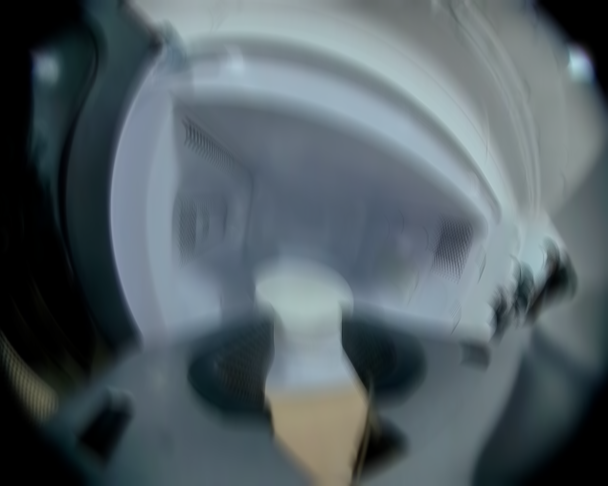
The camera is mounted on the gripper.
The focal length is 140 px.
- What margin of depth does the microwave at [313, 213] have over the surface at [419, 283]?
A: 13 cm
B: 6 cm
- A
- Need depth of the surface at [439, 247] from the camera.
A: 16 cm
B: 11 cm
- A
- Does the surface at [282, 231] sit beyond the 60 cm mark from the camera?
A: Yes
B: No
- B
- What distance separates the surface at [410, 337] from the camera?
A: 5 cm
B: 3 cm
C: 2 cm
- A
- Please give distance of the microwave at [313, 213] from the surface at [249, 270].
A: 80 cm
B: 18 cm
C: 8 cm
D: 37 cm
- B
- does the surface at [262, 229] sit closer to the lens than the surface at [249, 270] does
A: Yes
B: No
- B
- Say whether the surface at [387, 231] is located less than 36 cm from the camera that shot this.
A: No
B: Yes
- B
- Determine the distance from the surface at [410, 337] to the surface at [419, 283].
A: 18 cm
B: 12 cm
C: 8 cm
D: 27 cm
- A
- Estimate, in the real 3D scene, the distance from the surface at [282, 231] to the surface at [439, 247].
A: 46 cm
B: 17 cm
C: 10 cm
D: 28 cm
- D
